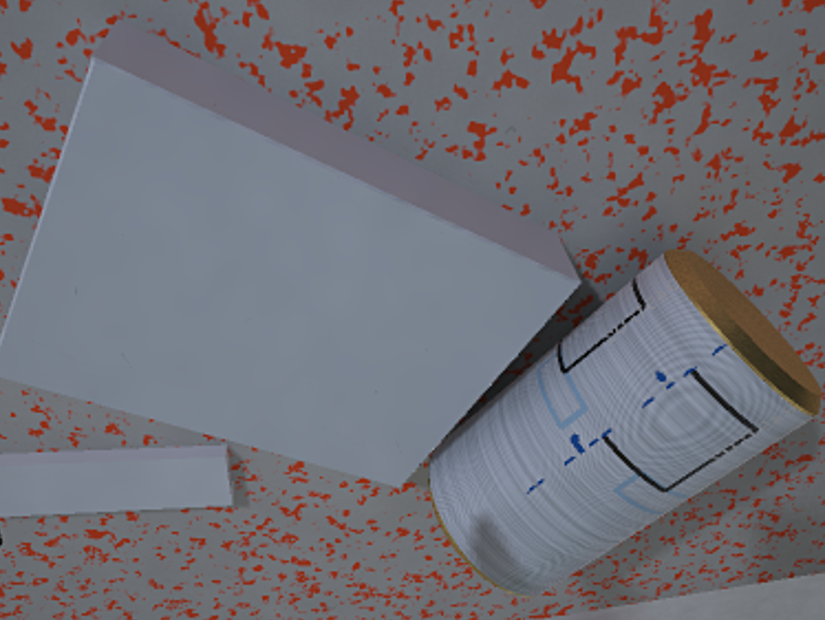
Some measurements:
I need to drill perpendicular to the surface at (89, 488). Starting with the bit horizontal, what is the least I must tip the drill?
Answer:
90°
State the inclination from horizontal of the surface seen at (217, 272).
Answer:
0°
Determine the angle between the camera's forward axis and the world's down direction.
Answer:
40°
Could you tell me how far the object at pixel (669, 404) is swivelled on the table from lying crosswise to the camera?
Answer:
50°
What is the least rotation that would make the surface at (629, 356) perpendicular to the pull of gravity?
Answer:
73°
